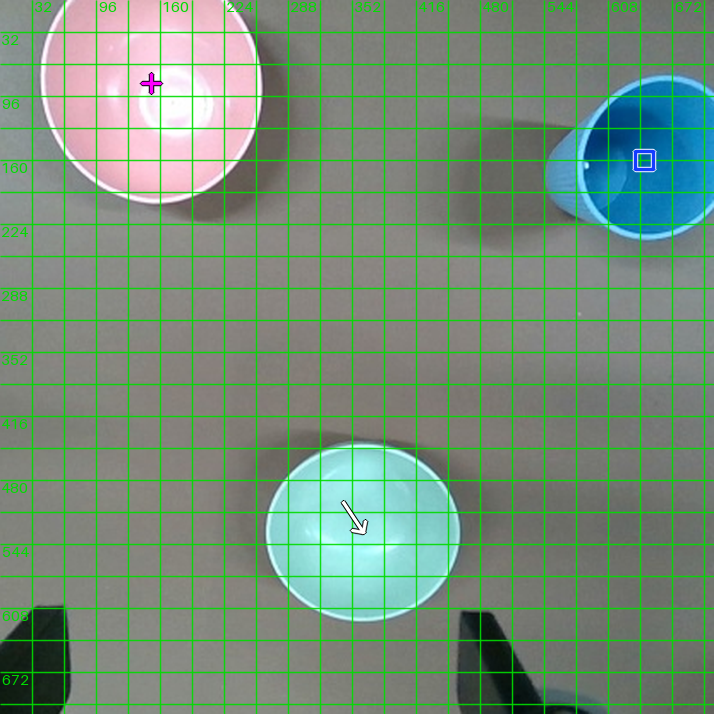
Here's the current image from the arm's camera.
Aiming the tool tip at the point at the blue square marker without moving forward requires 22.6 cm right and 17.2 cm up.
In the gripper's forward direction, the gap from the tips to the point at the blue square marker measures 27.9 cm.
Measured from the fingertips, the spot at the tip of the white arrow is 35.9 cm away.
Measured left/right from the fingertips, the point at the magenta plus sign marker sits 9.4 cm left.
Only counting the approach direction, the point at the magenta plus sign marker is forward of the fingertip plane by 30.6 cm.
